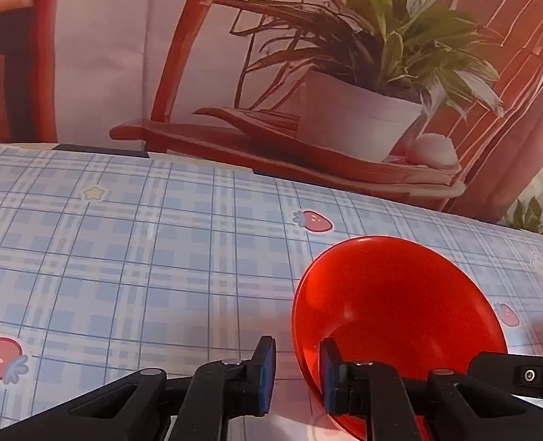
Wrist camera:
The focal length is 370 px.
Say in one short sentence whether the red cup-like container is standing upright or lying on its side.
The red container is lying on its side.
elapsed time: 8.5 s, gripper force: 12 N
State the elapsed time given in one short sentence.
The elapsed time is 8.5 s.
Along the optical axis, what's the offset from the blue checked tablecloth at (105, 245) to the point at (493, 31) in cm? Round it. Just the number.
10
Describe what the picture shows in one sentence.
A red cup-like container lies on a light blue checked tablecloth in front of black gripper fingers, with a potted plant on a reddish chair-like piece of furniture in the background.
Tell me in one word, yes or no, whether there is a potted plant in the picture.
Yes
